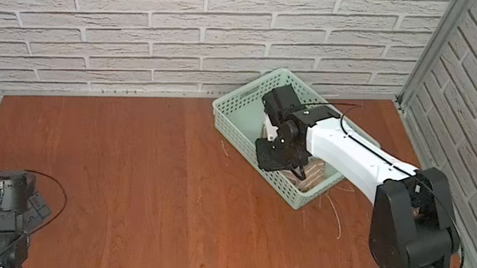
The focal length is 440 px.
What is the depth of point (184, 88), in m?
1.262
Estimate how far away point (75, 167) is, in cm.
107.7
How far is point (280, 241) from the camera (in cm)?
95.7
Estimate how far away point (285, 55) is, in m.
1.166
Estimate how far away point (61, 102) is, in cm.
122.0
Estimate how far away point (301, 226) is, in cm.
98.2
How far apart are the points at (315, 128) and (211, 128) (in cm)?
47.7
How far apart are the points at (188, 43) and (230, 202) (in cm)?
42.4
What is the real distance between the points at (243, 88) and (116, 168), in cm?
39.1
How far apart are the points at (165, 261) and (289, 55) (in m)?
0.631
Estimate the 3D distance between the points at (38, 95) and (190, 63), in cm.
44.0
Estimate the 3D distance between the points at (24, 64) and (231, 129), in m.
0.588
